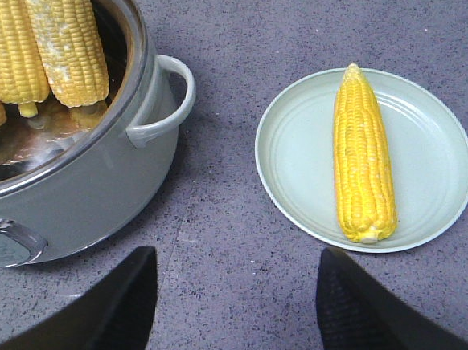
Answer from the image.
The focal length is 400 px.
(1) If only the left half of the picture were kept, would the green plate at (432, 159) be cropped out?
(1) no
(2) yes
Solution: (2)
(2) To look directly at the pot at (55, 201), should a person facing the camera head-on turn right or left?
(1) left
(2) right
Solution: (2)
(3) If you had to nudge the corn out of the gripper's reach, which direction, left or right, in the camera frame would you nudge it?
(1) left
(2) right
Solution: (2)
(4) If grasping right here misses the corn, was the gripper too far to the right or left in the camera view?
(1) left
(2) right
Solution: (1)
